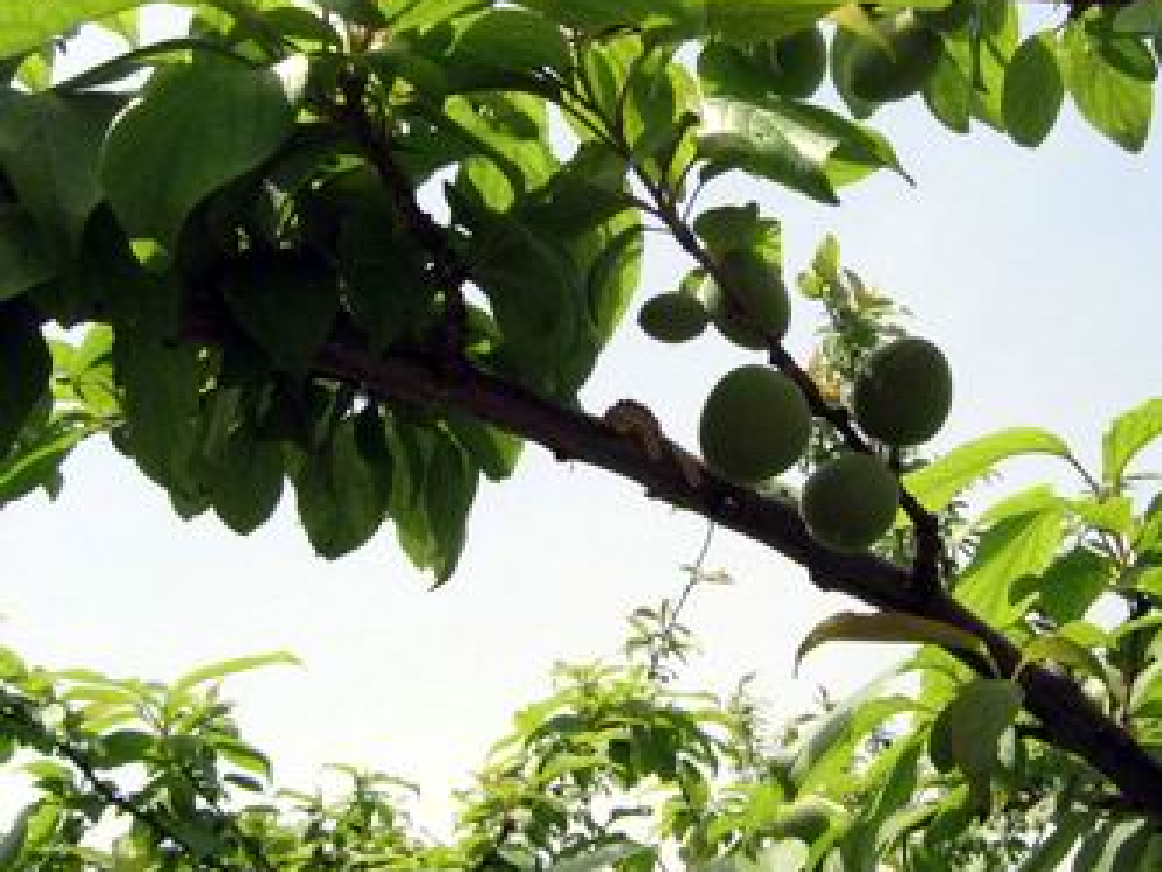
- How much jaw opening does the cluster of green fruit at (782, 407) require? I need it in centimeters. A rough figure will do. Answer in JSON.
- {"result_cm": 10}
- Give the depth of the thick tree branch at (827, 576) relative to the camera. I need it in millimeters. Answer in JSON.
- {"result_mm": 771}
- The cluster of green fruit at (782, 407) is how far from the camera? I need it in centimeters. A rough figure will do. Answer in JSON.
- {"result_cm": 80}
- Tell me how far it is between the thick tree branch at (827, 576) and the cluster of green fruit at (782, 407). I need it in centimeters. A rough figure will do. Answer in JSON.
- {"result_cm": 6}
